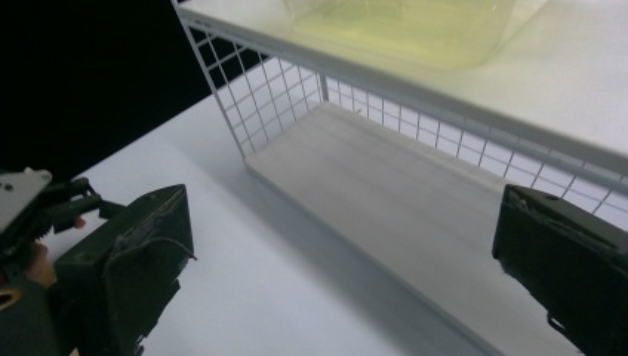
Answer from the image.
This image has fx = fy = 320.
Query: What distance separates the container seen at column 415, row 24 from the camera? A rough figure will do. Don't use digits.
Result: six inches
Query: Could you estimate how far point column 535, row 325 is from the camera? A rough figure will do. Don't use digits.
Result: nine inches
Query: How far off is point column 248, row 109 from whoever took this picture? A rough figure will do. Don't use digits.
Result: twenty inches
Query: I need to know which is nearer the camera, point column 492, row 264 or point column 448, row 49.
Result: point column 448, row 49
Query: Can you tell how far point column 194, row 126 is from the camera? A rough figure will do. Don't use digits.
Result: twenty inches
